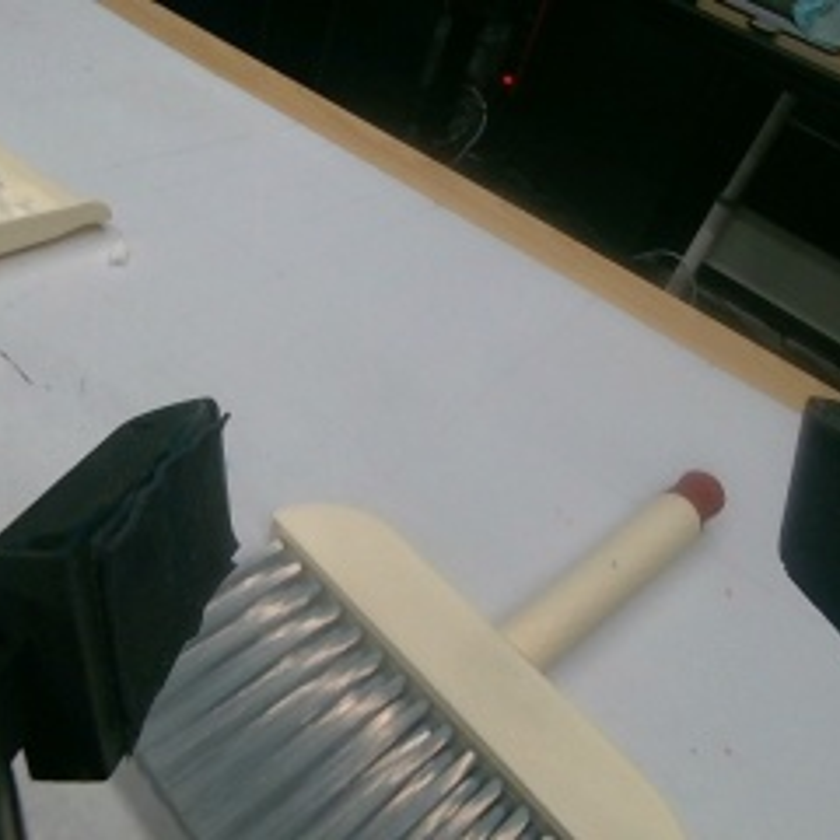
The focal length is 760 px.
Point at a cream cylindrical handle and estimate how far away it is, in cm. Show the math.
Pixel: (547, 624)
Opposite edges: (599, 543), (637, 589)
Span in the image = √((637 − 599)² + (589 − 543)²) = 60 px
Real span ≈ 2.1 cm
Distance from the camera = focal length × real span ÷ span in the image = 760 × 2.1 ÷ 60 = 26.6 cm
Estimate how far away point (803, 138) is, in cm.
146.7
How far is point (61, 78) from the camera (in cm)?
46.6
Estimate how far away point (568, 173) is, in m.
1.96
